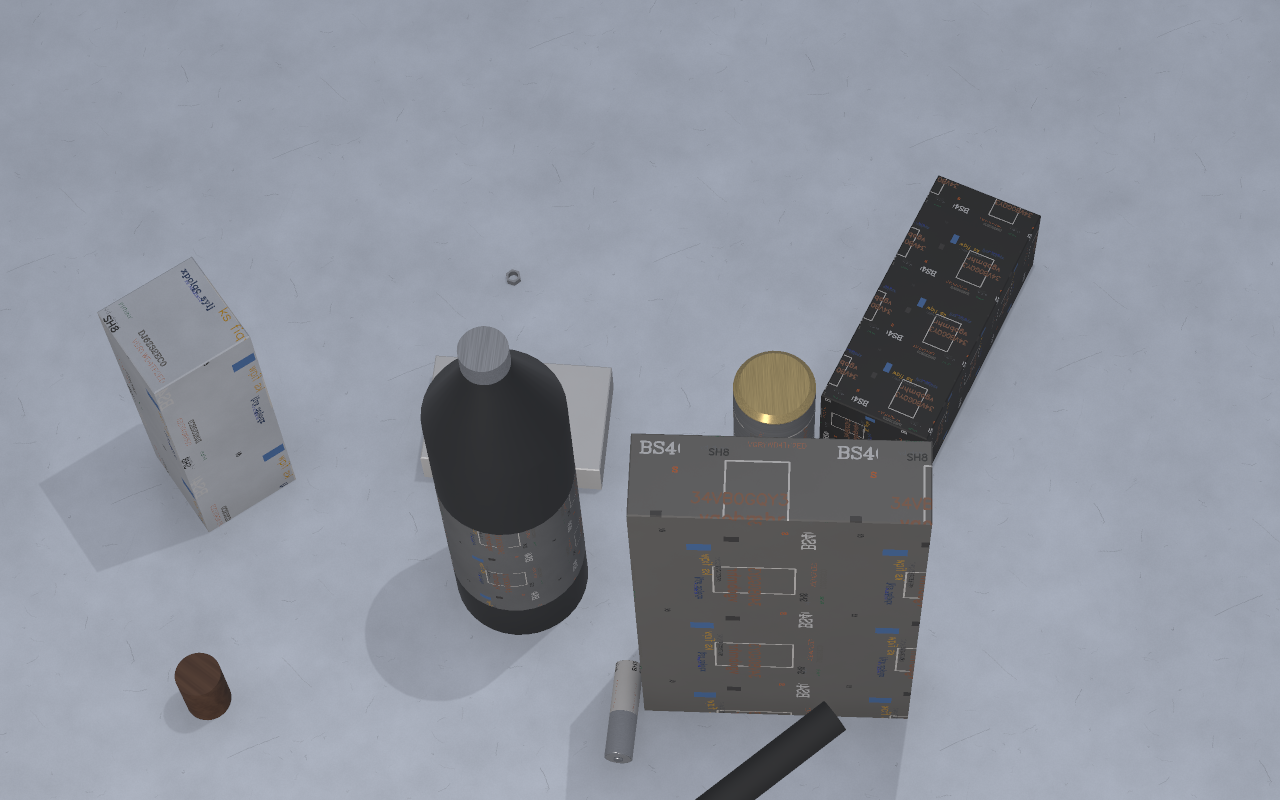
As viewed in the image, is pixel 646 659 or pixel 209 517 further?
pixel 209 517

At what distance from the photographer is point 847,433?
191.0 centimetres

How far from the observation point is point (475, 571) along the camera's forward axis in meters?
1.807

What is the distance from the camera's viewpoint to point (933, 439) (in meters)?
1.889

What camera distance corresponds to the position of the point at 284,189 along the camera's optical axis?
2051 millimetres

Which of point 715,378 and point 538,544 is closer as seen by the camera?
point 538,544

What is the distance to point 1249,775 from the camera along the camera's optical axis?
5.961 ft

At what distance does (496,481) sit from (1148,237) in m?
0.574

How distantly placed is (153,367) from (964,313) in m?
0.540

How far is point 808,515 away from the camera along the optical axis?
5.213 feet

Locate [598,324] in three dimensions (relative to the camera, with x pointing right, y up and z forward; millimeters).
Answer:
(-29, 53, 1989)

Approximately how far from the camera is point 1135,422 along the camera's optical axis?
6.359ft

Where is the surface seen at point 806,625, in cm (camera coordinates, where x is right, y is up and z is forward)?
(10.0, -13.6, 171.7)

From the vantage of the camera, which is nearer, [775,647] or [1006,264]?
[775,647]

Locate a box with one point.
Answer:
(778, 572)

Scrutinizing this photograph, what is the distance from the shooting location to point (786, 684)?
1.801 meters

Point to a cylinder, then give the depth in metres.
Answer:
[203,686], 1.826 metres

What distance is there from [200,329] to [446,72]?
0.403m

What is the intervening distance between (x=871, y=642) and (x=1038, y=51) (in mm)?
554
